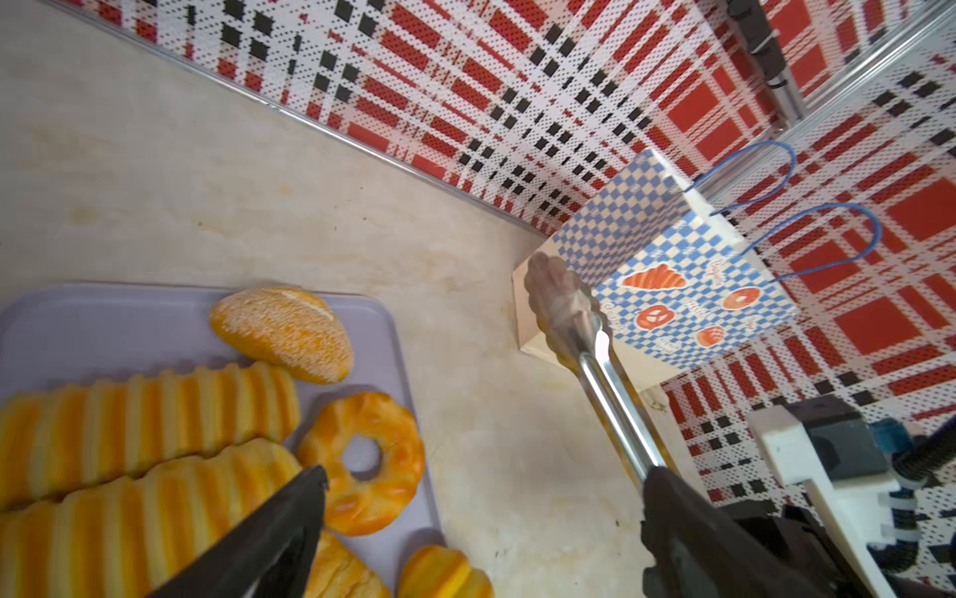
- Is the gripper more to the left than the donut located at column 362, row 461 is? Write 1 for yes and 0 for no.
= 0
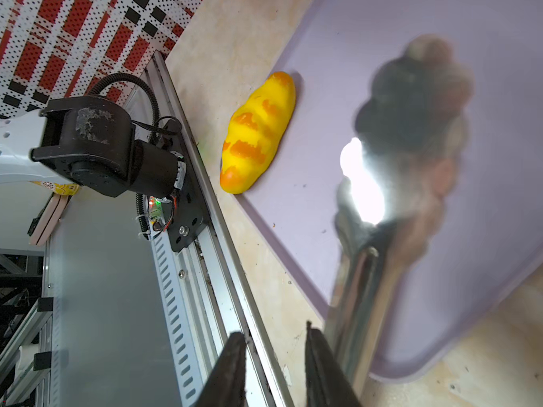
- Is the gripper more to the left than the lilac tray located at column 528, row 91 is? Write 1 for yes and 0 for no.
= 1
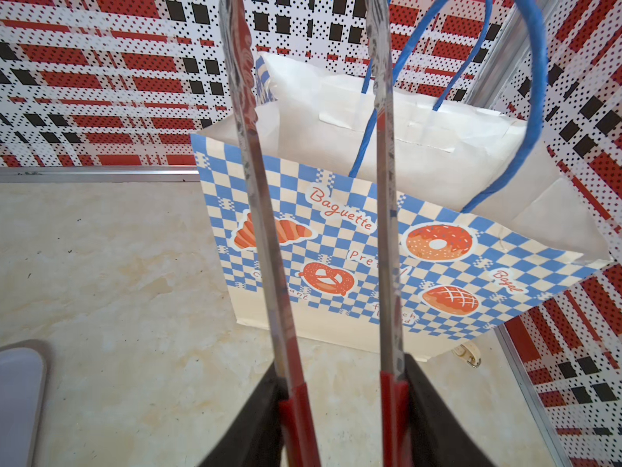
- Is the gripper more to the left than the bag located at column 367, row 262 is? Write 1 for yes and 0 for no.
= 1
